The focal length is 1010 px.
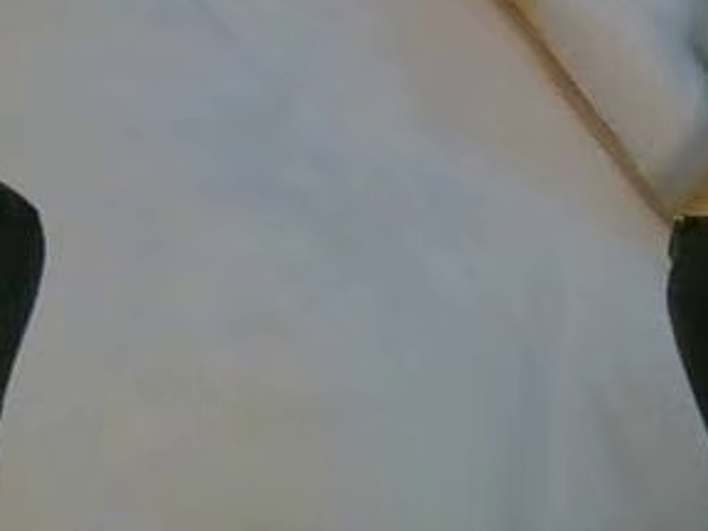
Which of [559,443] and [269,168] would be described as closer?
[559,443]

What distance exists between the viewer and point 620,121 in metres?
0.313

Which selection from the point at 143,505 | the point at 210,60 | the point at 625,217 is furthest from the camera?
the point at 210,60

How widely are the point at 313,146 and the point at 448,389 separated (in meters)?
0.096

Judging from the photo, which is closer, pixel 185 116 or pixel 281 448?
pixel 281 448

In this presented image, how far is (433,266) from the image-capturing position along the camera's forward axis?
30.7 centimetres

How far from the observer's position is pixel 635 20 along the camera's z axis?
0.311 m

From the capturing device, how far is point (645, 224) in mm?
314

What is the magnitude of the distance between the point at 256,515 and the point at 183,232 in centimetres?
9.3

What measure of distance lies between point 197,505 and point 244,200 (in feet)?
0.326

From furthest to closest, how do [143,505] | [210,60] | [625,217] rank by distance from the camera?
[210,60], [625,217], [143,505]

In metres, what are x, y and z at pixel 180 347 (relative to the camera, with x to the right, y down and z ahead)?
(-0.051, 0.024, 0.295)

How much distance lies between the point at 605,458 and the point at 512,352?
0.120ft

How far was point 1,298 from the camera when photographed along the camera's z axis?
91 mm

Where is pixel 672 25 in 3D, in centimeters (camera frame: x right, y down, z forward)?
(9.8, -7.4, 31.1)

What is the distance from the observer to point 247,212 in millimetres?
321

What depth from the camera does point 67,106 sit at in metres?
0.352

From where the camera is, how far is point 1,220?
0.092 meters

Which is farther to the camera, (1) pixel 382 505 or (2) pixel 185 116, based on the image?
(2) pixel 185 116

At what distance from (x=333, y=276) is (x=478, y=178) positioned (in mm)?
58

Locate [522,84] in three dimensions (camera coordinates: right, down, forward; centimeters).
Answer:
(5.7, -6.2, 34.4)

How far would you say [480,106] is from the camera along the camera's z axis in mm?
340

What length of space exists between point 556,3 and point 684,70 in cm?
4.4
